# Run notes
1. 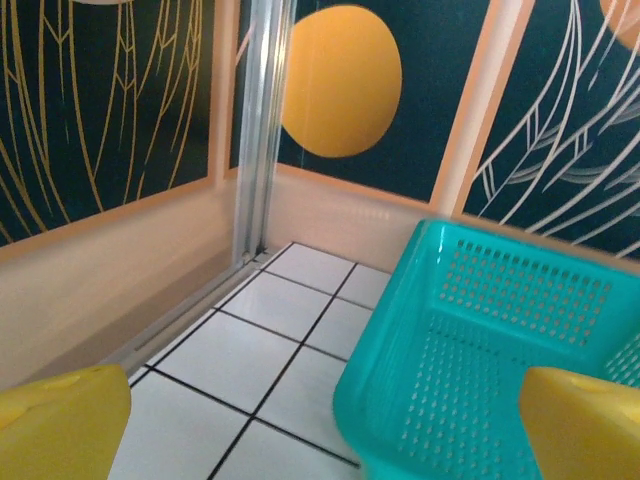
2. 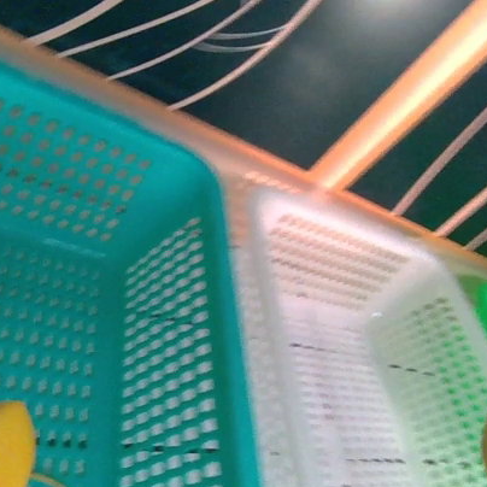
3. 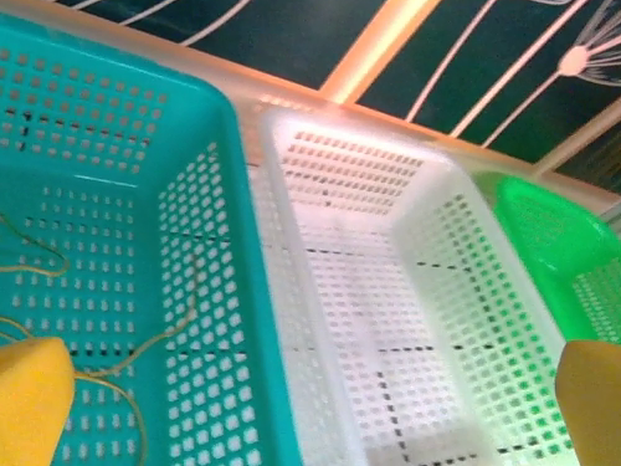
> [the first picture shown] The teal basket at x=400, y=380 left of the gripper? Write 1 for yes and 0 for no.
0
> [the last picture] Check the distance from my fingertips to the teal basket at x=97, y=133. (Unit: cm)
32.8 centimeters
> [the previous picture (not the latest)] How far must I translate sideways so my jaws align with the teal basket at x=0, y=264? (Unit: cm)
16.6 centimeters left
